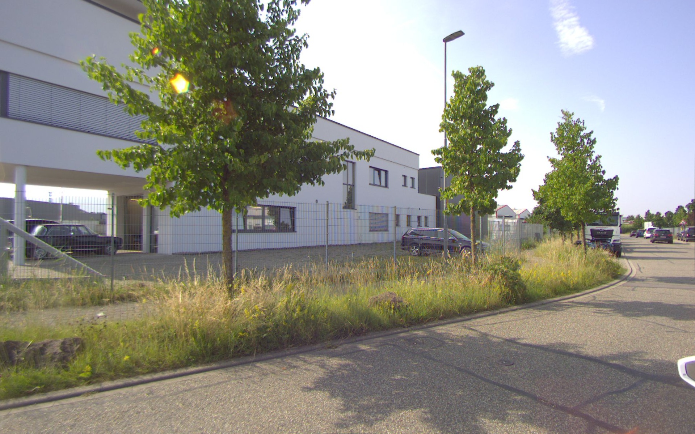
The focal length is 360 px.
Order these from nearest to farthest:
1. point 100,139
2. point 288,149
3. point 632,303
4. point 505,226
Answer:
point 288,149 < point 632,303 < point 100,139 < point 505,226

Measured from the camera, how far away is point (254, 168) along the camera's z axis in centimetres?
475

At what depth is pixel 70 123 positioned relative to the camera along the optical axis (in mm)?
13847

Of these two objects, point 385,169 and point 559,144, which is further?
point 385,169

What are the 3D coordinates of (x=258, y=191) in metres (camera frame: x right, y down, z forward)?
(-1.24, -0.36, 4.81)

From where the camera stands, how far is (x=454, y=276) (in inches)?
310

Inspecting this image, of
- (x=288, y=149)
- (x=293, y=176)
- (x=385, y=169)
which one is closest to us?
(x=288, y=149)

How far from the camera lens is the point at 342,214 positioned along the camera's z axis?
27802 millimetres

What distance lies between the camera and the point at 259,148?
5033 mm

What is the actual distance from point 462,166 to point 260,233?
15509 mm

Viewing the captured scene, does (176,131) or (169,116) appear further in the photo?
(176,131)

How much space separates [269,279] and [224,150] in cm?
479

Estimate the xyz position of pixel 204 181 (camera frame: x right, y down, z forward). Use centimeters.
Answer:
(-190, -48, 463)

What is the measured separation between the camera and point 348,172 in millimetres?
31454

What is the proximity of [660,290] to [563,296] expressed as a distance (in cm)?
281

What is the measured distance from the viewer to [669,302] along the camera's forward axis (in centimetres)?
756

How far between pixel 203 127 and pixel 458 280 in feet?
19.8

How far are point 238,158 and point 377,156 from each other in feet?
92.3

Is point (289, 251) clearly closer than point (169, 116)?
No

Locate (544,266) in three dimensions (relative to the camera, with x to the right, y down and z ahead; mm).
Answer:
(5561, 1290, 10172)

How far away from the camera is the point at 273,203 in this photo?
9.26 metres

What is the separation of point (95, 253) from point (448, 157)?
16587mm

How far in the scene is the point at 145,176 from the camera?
4776mm
